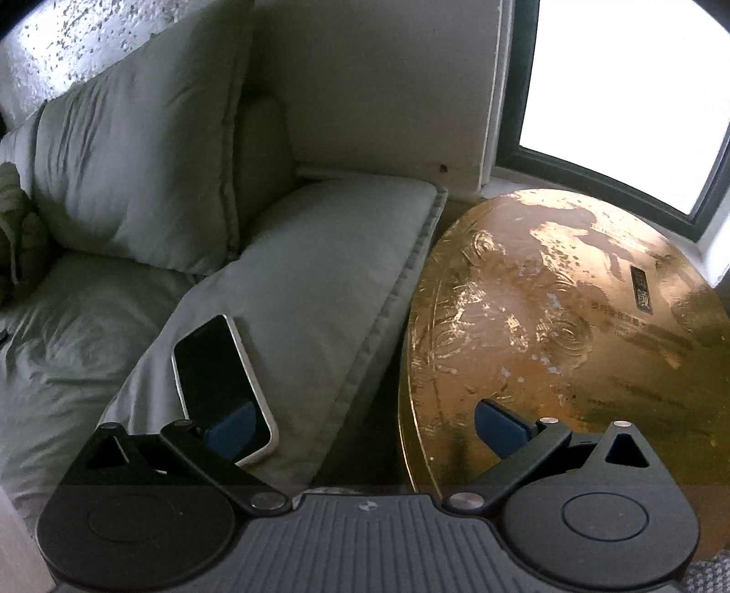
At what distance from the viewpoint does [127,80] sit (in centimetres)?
32.0

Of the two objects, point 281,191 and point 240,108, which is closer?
point 240,108

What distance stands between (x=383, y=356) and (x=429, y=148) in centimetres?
35.1

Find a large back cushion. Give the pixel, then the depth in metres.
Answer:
(136, 151), 0.366 metres

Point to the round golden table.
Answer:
(570,329)

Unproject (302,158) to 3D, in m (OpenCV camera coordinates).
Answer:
(-0.125, -0.297, 0.563)

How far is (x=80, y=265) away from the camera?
559 millimetres

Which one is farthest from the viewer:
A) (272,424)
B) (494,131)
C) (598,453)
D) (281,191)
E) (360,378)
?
(281,191)

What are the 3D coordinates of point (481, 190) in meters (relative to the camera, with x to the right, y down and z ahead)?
(0.185, -0.217, 0.518)

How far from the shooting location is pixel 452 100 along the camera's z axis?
41.3cm

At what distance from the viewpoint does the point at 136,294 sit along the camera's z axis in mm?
489

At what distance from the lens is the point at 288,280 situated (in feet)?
1.198

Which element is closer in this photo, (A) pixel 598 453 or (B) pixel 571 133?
(A) pixel 598 453

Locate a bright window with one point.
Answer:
[625, 91]

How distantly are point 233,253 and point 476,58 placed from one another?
0.449m

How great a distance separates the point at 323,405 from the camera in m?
0.290

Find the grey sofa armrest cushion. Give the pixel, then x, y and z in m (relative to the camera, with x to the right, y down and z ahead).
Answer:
(329,273), at (-0.045, -0.051, 0.366)

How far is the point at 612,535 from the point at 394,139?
0.557 metres

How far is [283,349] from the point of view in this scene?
313 mm

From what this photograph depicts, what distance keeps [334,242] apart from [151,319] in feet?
1.076

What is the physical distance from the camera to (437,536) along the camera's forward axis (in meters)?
0.049

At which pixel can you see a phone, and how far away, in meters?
(219, 378), 0.293 meters
